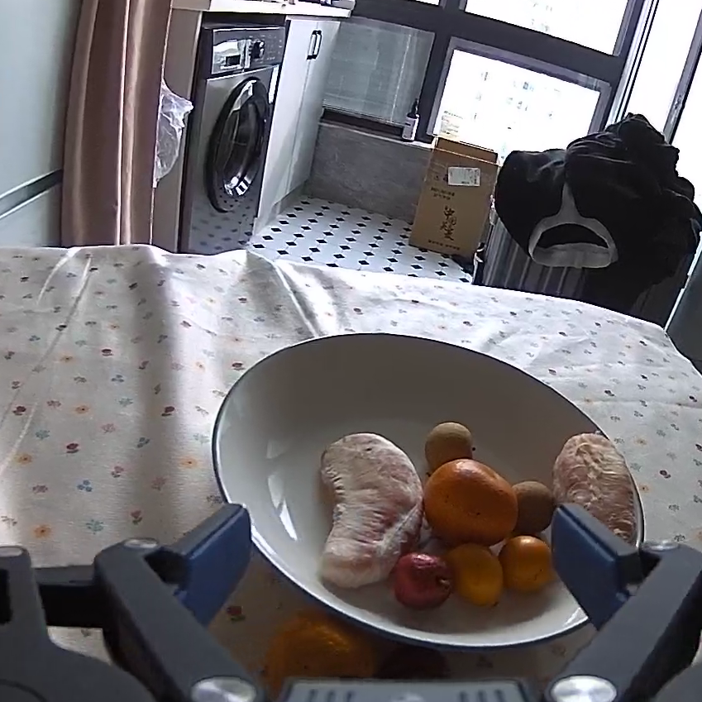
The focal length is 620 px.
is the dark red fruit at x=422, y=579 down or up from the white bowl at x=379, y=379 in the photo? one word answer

down

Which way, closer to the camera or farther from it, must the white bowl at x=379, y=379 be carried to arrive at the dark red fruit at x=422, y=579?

closer

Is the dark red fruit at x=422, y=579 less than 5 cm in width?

yes

